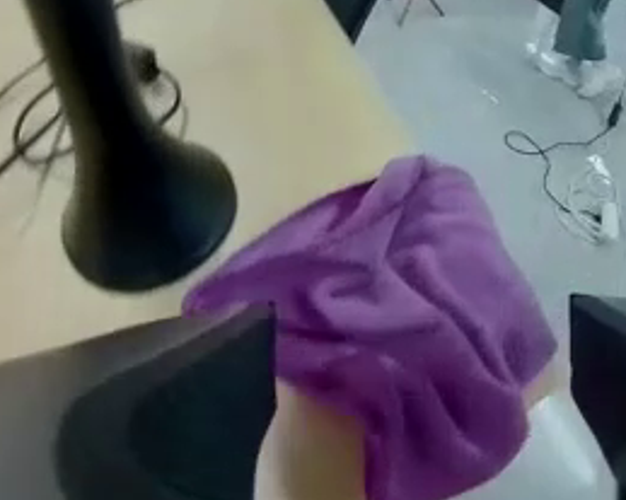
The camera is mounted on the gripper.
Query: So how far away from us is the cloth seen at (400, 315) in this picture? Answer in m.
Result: ~0.150 m
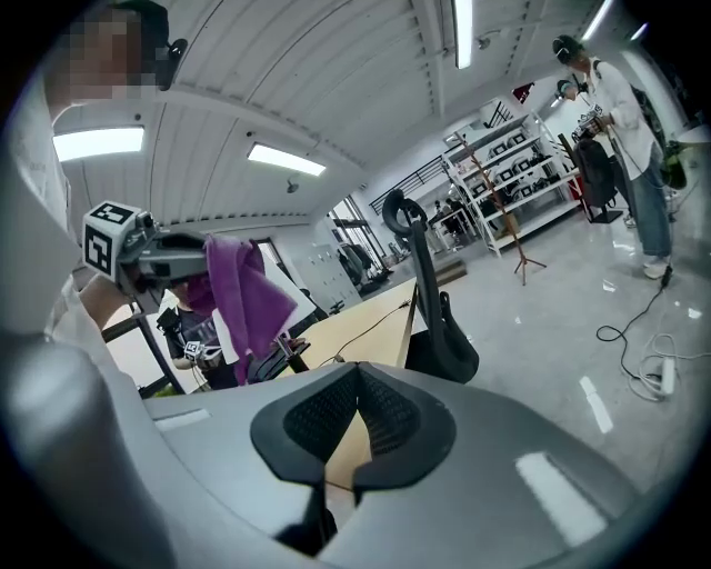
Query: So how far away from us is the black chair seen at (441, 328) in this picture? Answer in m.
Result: ~0.501 m
